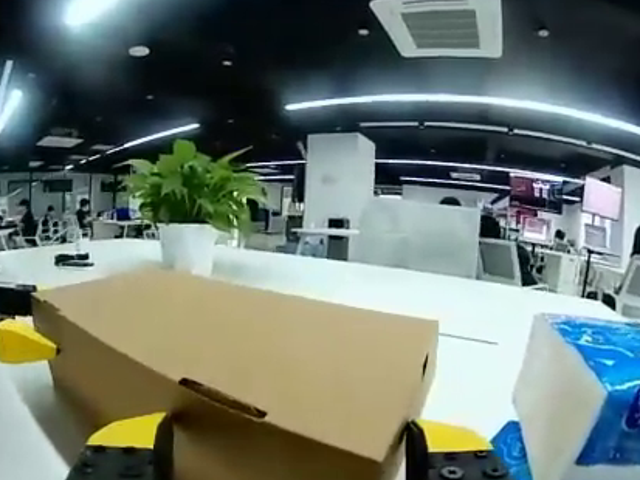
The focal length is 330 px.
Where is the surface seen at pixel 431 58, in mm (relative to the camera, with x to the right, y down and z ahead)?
(1147, -1819, 2747)

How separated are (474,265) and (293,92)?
3.595 meters

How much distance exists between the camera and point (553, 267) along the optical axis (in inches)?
173.04

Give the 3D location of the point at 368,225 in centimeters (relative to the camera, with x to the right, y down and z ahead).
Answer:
(18.6, -5.8, 125.5)

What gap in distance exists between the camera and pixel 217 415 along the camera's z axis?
9.5 centimetres

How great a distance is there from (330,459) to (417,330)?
0.117 meters

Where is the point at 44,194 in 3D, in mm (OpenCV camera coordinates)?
(-5126, -1061, 4497)

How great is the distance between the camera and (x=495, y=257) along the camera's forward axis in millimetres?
2285

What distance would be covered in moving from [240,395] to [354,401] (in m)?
0.040

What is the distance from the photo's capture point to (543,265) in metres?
4.542

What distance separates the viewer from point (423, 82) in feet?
10.857

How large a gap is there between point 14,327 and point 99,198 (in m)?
6.398

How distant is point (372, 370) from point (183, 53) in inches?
143.84

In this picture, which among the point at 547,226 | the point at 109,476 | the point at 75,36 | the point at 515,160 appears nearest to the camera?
the point at 109,476

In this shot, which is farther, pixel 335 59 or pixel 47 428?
pixel 335 59

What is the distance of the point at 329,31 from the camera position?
2.543m

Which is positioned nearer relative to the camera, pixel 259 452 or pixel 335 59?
pixel 259 452

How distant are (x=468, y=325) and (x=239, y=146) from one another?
18.416ft

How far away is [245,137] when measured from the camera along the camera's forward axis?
556.4cm

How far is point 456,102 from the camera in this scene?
4032 millimetres

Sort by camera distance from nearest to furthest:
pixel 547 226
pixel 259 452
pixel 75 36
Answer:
1. pixel 259 452
2. pixel 75 36
3. pixel 547 226

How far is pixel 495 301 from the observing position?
0.718 meters
